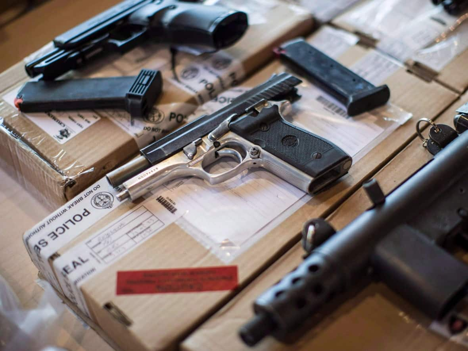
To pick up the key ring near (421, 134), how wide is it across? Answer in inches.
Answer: 0.9
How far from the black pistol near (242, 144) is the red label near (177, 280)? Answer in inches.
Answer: 5.3
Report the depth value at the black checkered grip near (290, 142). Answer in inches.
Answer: 23.9
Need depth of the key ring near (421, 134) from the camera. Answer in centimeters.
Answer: 63.5
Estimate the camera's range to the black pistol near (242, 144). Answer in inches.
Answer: 24.4
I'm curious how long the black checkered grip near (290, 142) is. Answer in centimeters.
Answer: 9.4
